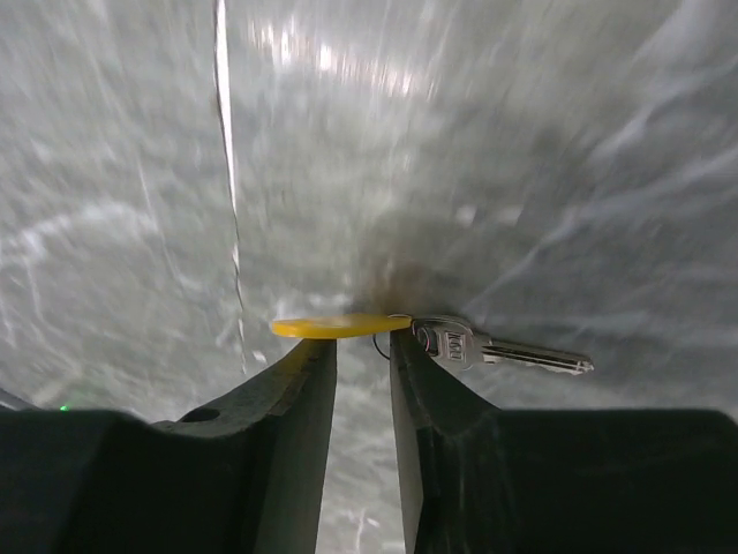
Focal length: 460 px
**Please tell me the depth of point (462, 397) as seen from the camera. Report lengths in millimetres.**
Close to 84 millimetres.

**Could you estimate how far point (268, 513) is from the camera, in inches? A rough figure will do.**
Point (268, 513) sits about 3 inches away.

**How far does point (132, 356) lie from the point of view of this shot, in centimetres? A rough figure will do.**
The camera is 25 centimetres from point (132, 356).

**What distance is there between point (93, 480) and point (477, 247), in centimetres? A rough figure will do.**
About 10 centimetres, straight-line.

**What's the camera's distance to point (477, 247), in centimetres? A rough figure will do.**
I'd say 12 centimetres.

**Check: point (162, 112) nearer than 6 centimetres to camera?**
no

